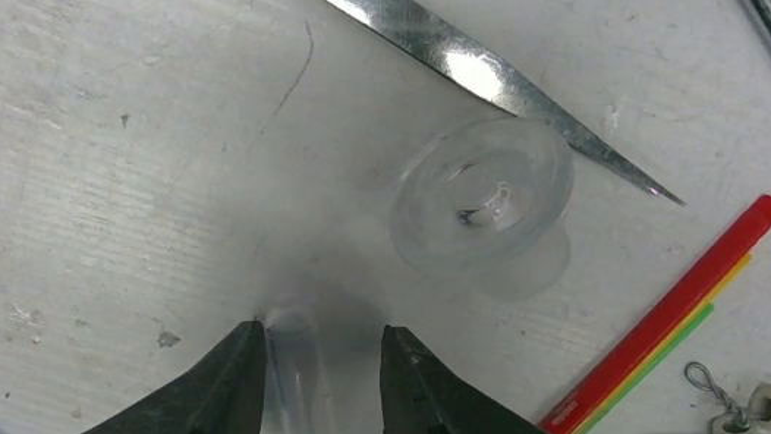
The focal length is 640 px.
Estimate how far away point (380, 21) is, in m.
0.130
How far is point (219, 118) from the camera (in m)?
0.135
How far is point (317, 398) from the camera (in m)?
0.158
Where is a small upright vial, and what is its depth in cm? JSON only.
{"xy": [484, 192], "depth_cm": 14.1}
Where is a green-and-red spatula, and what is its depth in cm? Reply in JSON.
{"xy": [672, 310], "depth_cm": 15.0}
